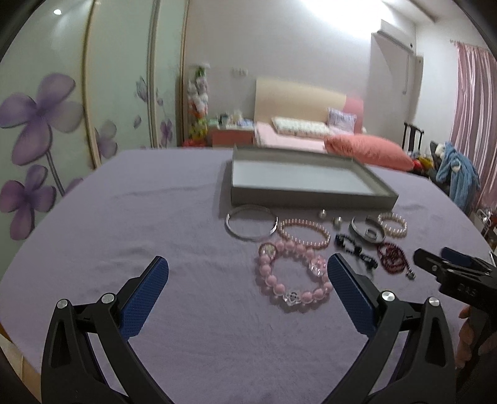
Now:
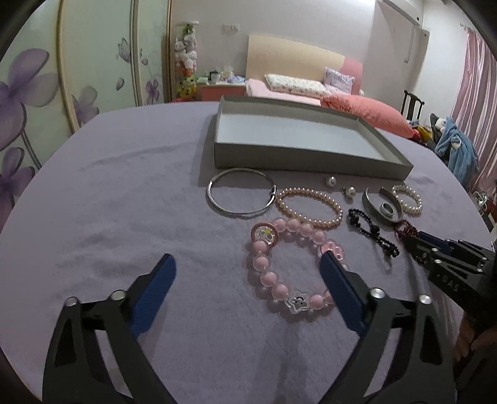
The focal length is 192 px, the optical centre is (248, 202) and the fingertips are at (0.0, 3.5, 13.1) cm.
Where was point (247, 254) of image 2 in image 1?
[255, 265]
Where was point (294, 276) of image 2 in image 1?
[290, 280]
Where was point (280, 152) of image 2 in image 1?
[283, 193]
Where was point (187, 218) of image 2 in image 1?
[210, 240]
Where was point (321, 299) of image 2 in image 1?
[310, 295]
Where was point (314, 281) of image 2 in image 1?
[305, 284]
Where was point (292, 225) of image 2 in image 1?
[289, 245]
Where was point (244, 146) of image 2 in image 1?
[253, 189]
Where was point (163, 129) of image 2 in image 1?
[185, 172]
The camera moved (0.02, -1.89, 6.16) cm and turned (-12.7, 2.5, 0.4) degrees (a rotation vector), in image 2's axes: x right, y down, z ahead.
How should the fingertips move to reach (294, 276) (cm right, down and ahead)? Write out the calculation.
In image 1: (290, 280)
Lens distortion: small
With the camera's turn undone = (290, 280) rotated by (12.7, -2.5, -0.4) degrees = (279, 233)
Shift in y = 233 - 276 = -43 px
Pixels from centre = 233 - 202 = 31 px
Depth = (focal length * move down - pixels from centre * move ahead) / shift = (192 * (-1.89) - 31 * 6.16) / (-43) = (-362.88 - 190.96) / (-43) = -553.84 / (-43) = 12.9 cm
Right of the camera ≈ 3.3 cm
Down from the camera ≈ 5.4 cm
Offset = (right, down, depth) - fingertips = (3.3, 5.4, 12.9) - (0.0, 3.5, 13.1) = (3.3, 1.9, -0.2) cm
Would the fingertips close on that exact spot? maybe
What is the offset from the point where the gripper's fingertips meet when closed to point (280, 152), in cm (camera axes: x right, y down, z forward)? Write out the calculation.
In image 1: (283, 193)
Lens distortion: small
With the camera's turn undone = (283, 193) rotated by (12.7, -2.5, -0.4) degrees = (275, 149)
Shift in x = 275 - 280 = -5 px, too small to triangulate
Depth by eye ≈ 20.5 cm
Right of the camera ≈ 3.6 cm
Down from the camera ≈ -5.5 cm
Offset = (right, down, depth) - fingertips = (3.6, -5.5, 20.5) - (0.0, 3.5, 13.1) = (3.6, -9.0, 7.4) cm
Would the fingertips close on that exact spot? no
